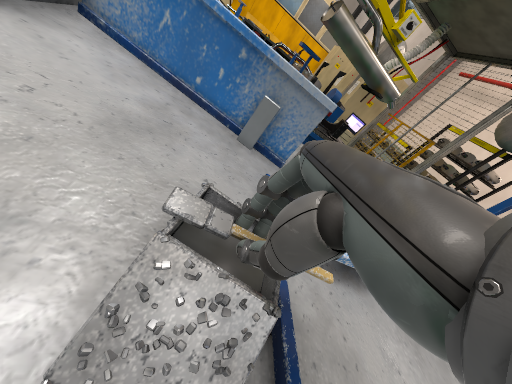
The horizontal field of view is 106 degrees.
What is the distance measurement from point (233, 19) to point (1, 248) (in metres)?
0.54

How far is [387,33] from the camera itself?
1328 mm

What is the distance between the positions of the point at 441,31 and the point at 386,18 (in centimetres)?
252.5

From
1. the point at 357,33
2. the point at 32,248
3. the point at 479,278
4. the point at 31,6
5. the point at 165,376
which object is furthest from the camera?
the point at 357,33

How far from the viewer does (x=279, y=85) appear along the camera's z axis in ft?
1.61

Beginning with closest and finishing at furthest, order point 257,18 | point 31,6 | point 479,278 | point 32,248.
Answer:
1. point 479,278
2. point 32,248
3. point 31,6
4. point 257,18

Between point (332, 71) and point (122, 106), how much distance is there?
615.1 centimetres

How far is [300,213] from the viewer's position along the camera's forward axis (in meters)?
0.09

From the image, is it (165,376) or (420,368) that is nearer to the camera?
(165,376)

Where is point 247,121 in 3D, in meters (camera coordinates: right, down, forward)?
(-0.024, -0.201, 0.556)

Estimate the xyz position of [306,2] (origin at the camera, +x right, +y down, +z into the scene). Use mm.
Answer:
(1431, -5371, 5528)

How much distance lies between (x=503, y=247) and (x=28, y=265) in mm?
276

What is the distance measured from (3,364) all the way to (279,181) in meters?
0.22

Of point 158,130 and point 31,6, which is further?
point 31,6

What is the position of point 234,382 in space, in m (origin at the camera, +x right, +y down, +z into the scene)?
(-0.017, 0.148, 0.151)

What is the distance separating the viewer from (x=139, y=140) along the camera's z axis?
331mm

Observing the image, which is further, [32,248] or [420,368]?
[420,368]

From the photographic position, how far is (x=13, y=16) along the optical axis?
35.1 centimetres

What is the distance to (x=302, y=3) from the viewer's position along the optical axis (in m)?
5.54

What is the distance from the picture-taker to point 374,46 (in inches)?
50.66

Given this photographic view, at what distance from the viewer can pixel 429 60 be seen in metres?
7.09

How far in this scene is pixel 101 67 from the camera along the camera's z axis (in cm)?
40.4

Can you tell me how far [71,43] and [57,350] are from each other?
21.37 inches
